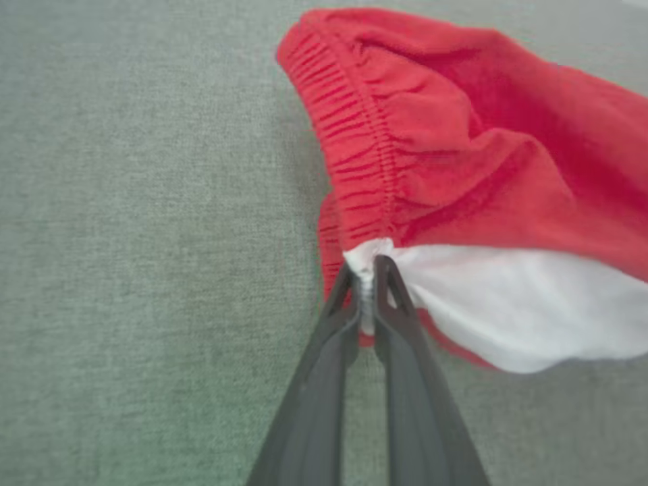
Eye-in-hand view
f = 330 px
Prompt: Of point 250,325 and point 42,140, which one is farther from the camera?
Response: point 42,140

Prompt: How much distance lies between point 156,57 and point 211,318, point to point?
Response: 134 mm

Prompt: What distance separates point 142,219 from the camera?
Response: 132 mm

